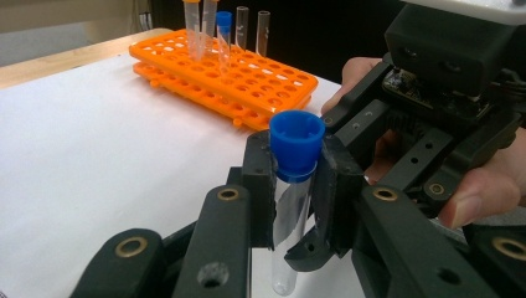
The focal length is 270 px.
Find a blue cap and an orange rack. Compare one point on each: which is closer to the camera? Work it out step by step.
Blue cap: pixel (297, 126), depth ≈ 9.8 cm
Orange rack: pixel (263, 88), depth ≈ 33.7 cm
Depths: 9.8 < 33.7
Closer to the camera: blue cap
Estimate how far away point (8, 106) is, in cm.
30.5
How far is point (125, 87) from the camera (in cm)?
37.2
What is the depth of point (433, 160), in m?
0.12
